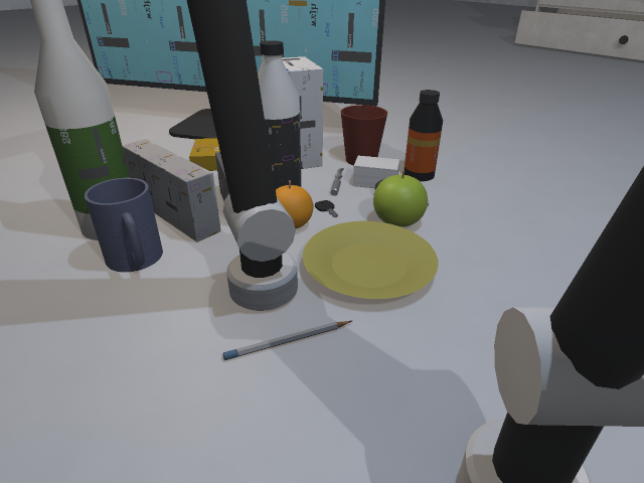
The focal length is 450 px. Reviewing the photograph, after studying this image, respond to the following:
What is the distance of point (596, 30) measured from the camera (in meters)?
1.568

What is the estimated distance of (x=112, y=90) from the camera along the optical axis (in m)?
1.205

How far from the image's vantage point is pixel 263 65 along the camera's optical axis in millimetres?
585

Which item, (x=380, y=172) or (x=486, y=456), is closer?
(x=486, y=456)

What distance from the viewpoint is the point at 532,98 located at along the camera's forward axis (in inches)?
45.76

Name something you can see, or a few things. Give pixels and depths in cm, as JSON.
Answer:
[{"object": "bottle", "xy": [424, 137], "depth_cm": 70.5}, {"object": "mug", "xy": [117, 221], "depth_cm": 49.7}, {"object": "block", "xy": [373, 170], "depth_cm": 70.6}]

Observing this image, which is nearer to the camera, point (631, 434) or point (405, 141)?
point (631, 434)

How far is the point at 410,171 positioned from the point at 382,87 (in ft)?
1.934

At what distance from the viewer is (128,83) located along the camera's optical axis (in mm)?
964

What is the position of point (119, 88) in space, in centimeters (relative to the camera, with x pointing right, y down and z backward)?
(-54.9, -41.5, -122.2)

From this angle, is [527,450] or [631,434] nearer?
[527,450]

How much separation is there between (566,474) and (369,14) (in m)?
0.733

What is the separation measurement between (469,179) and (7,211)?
27.96 inches

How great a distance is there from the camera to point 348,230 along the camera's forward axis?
1.935 ft

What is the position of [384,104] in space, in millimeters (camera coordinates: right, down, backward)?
(155, -338, -1111)

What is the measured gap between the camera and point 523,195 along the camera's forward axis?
0.705m

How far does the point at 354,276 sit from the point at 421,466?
0.752 feet

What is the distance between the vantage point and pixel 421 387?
0.397m
